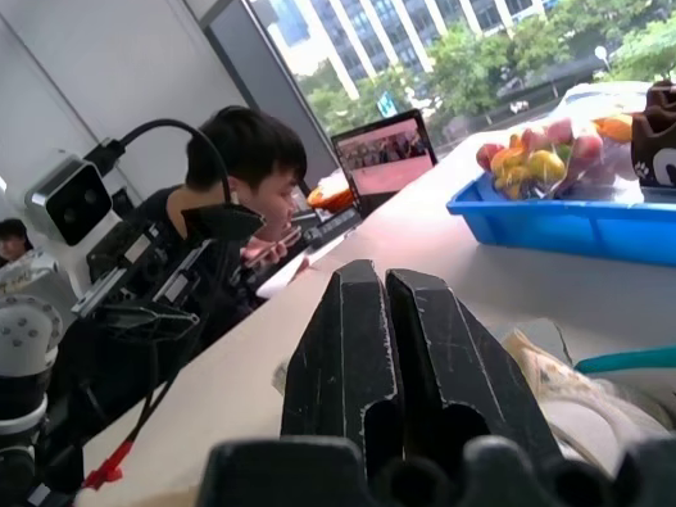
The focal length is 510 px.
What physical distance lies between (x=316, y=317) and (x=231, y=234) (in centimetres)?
24.9

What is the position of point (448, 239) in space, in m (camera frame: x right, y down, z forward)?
(0.142, -0.018, 0.650)

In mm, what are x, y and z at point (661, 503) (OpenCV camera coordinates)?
(32, 25, 48)

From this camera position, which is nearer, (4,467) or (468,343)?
(468,343)

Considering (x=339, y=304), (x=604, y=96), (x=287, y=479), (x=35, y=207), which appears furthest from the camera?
(x=604, y=96)

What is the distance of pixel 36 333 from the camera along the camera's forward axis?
351 mm

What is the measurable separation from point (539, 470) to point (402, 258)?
62.4 cm

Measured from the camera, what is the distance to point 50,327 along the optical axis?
13.97 inches

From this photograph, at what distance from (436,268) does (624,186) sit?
21.9cm

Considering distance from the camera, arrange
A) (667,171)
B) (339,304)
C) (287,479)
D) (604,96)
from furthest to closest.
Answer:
(604,96)
(667,171)
(339,304)
(287,479)

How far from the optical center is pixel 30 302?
0.34m

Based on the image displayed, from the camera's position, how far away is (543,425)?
6.3 centimetres

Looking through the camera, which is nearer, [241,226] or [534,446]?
[534,446]

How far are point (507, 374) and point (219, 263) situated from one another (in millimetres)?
311

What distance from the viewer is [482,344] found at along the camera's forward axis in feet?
0.23

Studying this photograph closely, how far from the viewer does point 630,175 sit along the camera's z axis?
465mm

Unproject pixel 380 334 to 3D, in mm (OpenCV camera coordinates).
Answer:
(6, 11, 72)

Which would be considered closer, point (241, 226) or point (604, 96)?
point (241, 226)

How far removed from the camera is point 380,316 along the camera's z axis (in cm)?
7.5

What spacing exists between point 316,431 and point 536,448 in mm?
28

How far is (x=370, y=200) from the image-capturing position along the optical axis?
1.08m

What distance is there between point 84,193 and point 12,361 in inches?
5.89

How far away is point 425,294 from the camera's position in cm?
8.0
